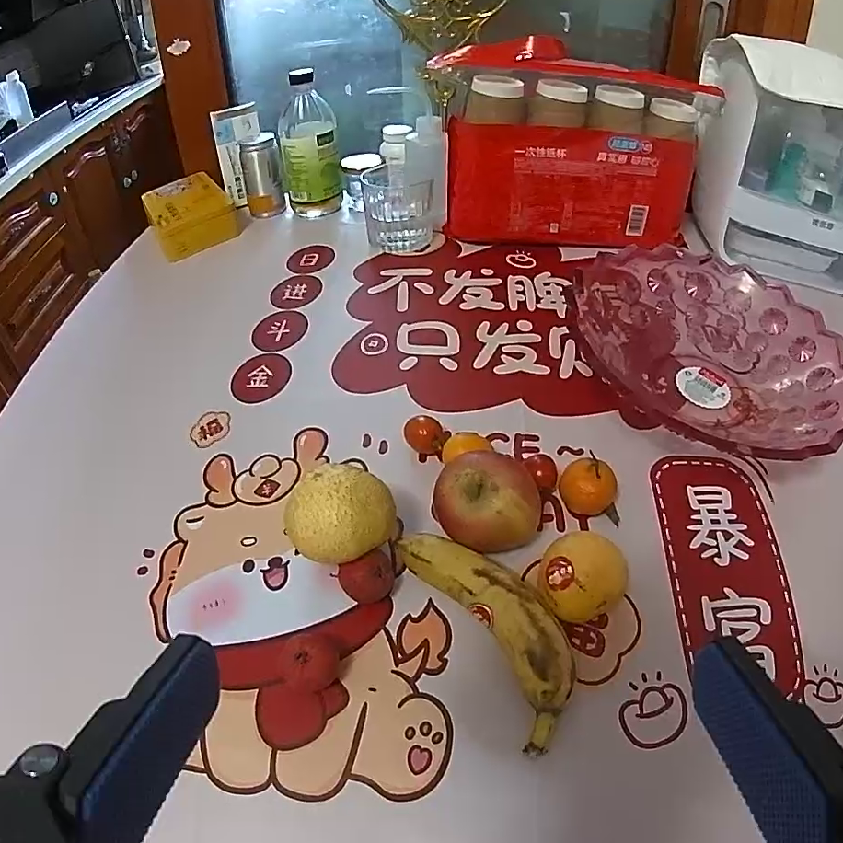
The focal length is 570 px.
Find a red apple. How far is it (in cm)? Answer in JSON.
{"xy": [486, 499], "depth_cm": 33.2}
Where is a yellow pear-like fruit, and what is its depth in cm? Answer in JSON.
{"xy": [338, 511], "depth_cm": 30.8}
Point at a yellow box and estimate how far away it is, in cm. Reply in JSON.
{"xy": [189, 212], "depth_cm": 59.9}
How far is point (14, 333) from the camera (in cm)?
111.5
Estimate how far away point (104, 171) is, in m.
1.365
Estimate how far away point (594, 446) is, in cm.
42.5
